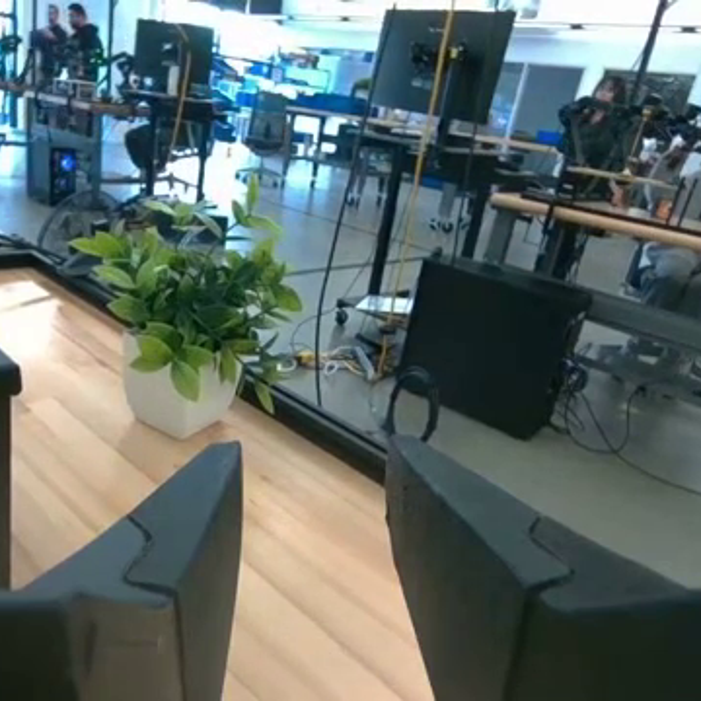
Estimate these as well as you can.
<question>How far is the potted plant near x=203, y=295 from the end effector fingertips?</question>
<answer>12.4 in</answer>
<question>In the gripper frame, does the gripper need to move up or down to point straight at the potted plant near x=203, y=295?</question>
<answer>down</answer>
